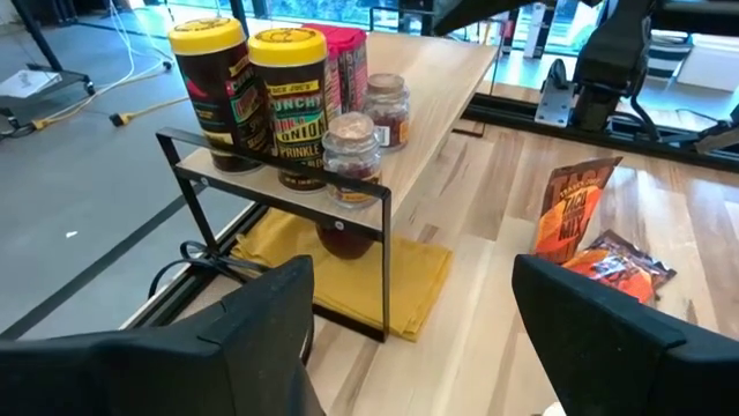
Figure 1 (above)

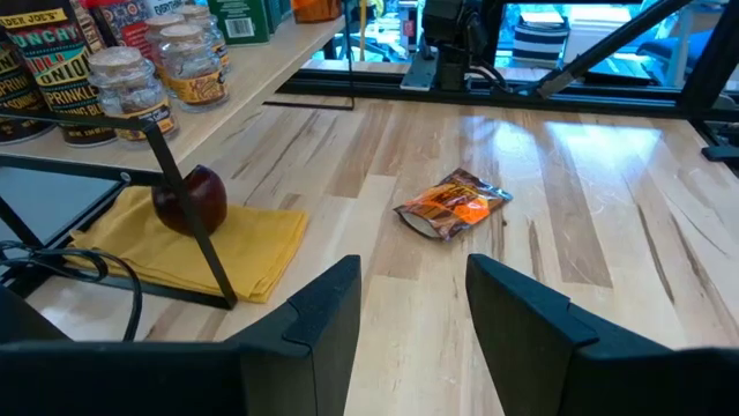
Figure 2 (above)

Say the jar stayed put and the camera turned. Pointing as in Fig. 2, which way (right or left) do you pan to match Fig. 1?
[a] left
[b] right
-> [a] left
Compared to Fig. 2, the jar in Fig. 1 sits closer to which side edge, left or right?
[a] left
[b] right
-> [b] right
